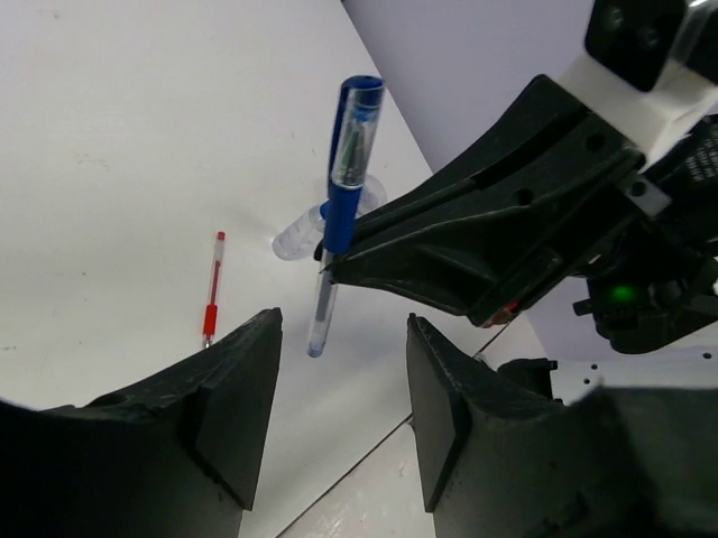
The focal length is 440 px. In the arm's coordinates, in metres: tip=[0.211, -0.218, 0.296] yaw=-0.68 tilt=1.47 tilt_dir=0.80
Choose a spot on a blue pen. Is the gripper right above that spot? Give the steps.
Blue pen: pixel (362, 92)
Spot straight below the gripper: (113, 441)
Error right in the image ≈ -0.035 m, after correcting for the viewing angle (in raw pixels, the point is right of the landing spot)
Error up in the image ≈ 0.034 m
Image right, in the arm's axes = (cos(yaw), sin(yaw)) = (cos(-0.68), sin(-0.68)) = (0.778, -0.629)
Image up, in the arm's axes = (-sin(yaw), cos(yaw)) = (0.629, 0.778)
Move = error right × image right + error up × image up = -0.035 × (0.778, -0.629) + 0.034 × (0.629, 0.778) = (-0.006, 0.048) m
Goal = tip + move = (0.211, -0.218) + (-0.006, 0.048) = (0.205, -0.170) m
Distance to move = √((-0.006)² + 0.048²) = 0.048 m
Lined up (within 0.02 m)? 0.048 ≥ 0.02, so no
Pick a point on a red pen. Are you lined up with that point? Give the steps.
Red pen: pixel (210, 313)
Spot straight below the gripper: (113, 441)
Error right in the image ≈ 0.051 m
Error up in the image ≈ 0.123 m
Image right, in the arm's axes = (cos(yaw), sin(yaw)) = (cos(-0.68), sin(-0.68)) = (0.778, -0.629)
Image up, in the arm's axes = (-sin(yaw), cos(yaw)) = (0.629, 0.778)
Move = error right × image right + error up × image up = 0.051 × (0.778, -0.629) + 0.123 × (0.629, 0.778) = (0.117, 0.064) m
Goal = tip + move = (0.211, -0.218) + (0.117, 0.064) = (0.328, -0.154) m
Distance to move = √(0.117² + 0.064²) = 0.133 m
Lined up (within 0.02 m)? 0.133 ≥ 0.02, so no
